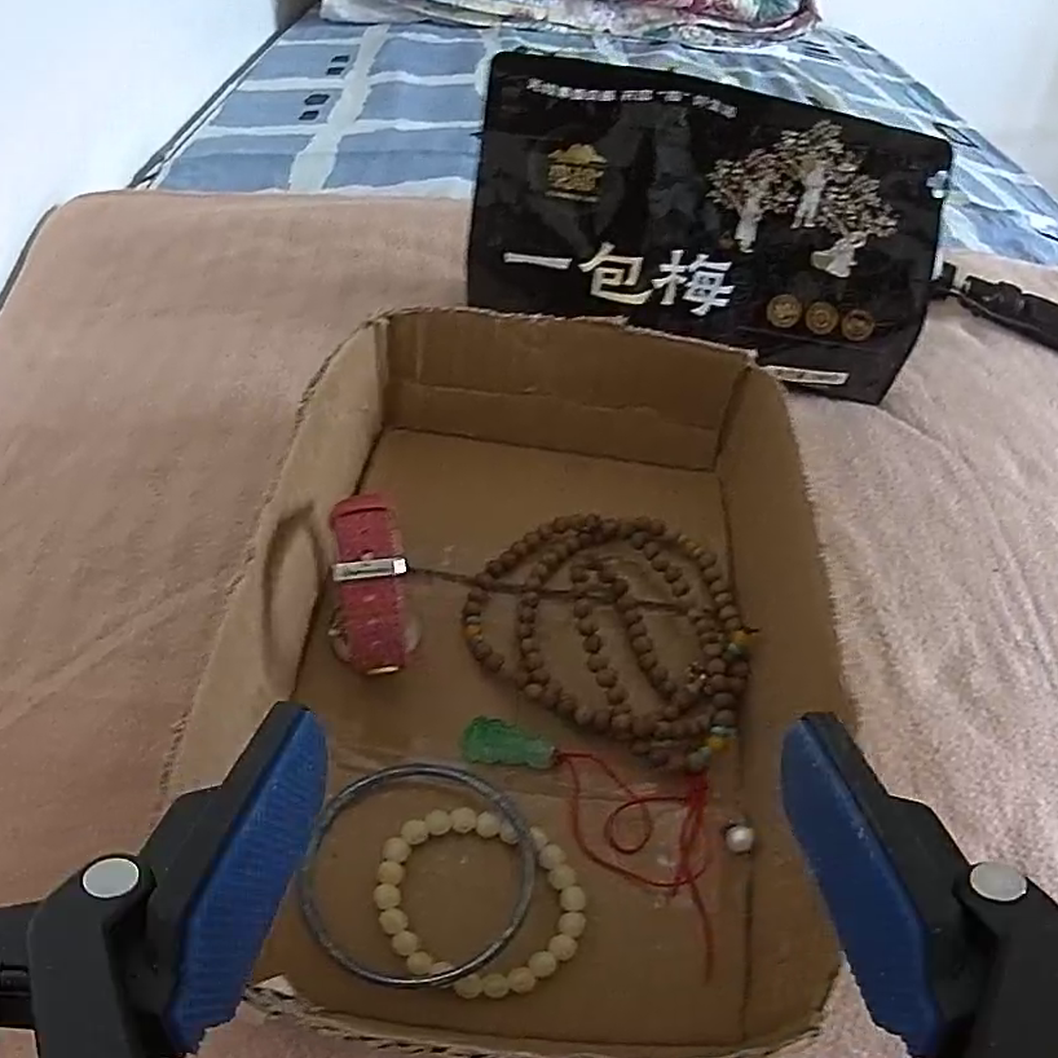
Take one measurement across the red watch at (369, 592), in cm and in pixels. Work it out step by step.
Actual span ≈ 5.6 cm
Opposite edges: (365, 494), (373, 674)
Span in pixels = √((373 − 365)² + (674 − 494)²) = 180 px
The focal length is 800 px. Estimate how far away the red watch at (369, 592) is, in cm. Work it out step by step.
Depth = focal length × actual span ÷ span in pixels = 800 × 5.6 ÷ 180 = 24.9 cm
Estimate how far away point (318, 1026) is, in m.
0.141
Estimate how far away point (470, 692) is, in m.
0.267
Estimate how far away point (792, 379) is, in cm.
39.9
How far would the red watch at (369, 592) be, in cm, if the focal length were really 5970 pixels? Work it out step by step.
Depth = focal length × actual span ÷ span in pixels = 5970 × 5.6 ÷ 180 = 185.7 cm
